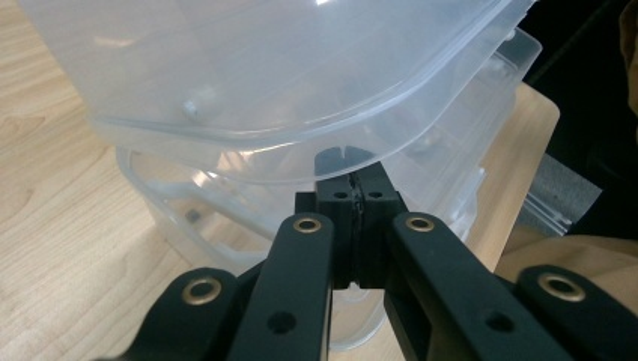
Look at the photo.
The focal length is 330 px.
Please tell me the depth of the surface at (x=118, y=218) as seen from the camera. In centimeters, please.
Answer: 26.9 cm
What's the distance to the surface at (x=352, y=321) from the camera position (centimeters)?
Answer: 26.8 cm
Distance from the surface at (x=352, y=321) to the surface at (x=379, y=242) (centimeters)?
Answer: 20.6 cm
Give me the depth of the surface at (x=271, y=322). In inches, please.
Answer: 2.1 in
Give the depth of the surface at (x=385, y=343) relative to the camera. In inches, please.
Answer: 10.5 in
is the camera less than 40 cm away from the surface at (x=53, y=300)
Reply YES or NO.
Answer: YES
